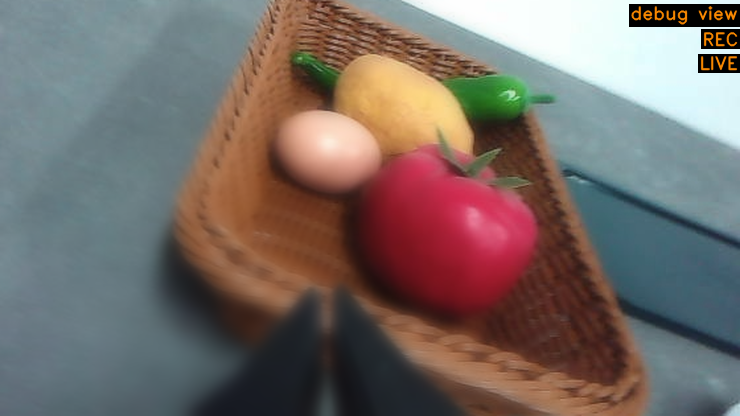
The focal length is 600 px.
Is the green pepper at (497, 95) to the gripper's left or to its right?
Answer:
right
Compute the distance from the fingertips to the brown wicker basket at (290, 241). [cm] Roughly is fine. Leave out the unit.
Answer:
17
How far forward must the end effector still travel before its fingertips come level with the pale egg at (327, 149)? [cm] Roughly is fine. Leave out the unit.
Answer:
19
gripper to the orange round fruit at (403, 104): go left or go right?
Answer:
right
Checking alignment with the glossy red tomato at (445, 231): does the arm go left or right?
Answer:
right
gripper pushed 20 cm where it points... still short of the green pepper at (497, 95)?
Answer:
yes
